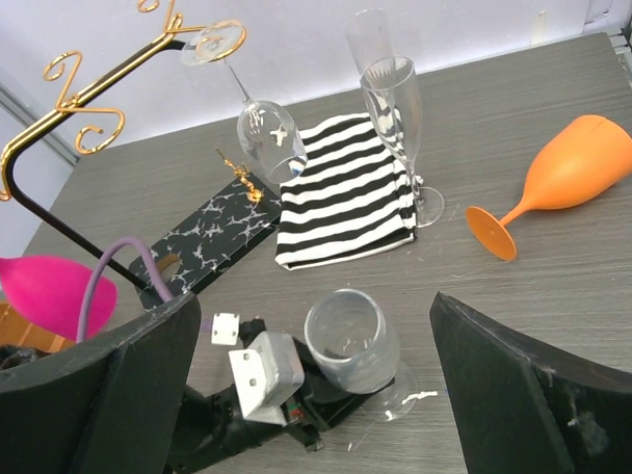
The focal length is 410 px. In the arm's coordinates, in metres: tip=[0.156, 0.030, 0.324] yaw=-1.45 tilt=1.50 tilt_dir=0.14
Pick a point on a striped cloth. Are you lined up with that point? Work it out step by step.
Striped cloth: at (347, 210)
Where the gripper would land, going straight down: (431, 452)
Error right in the image ≈ -0.067 m
Error up in the image ≈ 0.320 m
Image right, in the arm's axes = (cos(yaw), sin(yaw)) = (cos(-1.45), sin(-1.45)) = (0.121, -0.993)
Image up, in the arm's axes = (-sin(yaw), cos(yaw)) = (0.993, 0.121)
Move = error right · image right + error up · image up = -0.067 · (0.121, -0.993) + 0.320 · (0.993, 0.121) = (0.310, 0.105) m
New position = tip + move = (0.156, 0.030) + (0.310, 0.105) = (0.466, 0.135) m
Length of the move = √(0.310² + 0.105²) = 0.327 m
Lined up (within 0.02 m)? 0.327 ≥ 0.02, so no
